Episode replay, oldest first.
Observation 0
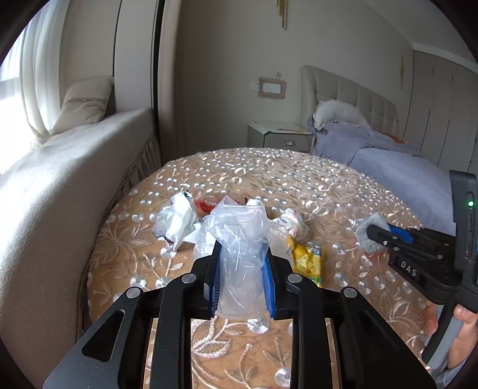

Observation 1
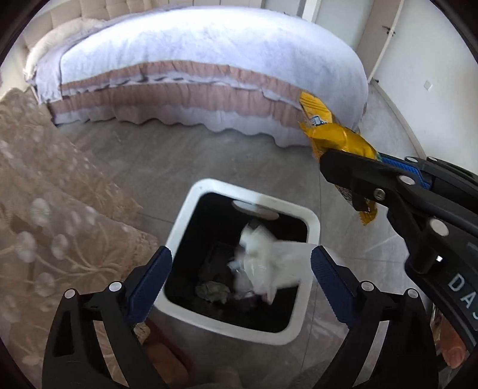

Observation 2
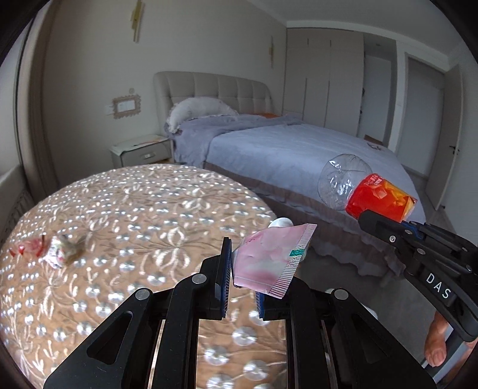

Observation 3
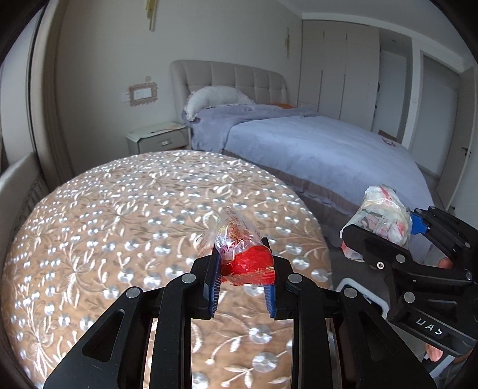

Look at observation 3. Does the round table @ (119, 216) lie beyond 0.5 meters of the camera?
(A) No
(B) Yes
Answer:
A
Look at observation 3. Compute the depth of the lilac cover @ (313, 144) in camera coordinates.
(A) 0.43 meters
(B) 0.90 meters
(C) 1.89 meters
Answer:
B
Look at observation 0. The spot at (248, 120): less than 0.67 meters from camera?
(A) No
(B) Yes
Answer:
A
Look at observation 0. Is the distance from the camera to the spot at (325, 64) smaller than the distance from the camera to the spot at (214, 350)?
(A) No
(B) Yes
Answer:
A
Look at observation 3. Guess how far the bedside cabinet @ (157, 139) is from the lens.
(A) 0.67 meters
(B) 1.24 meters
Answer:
B
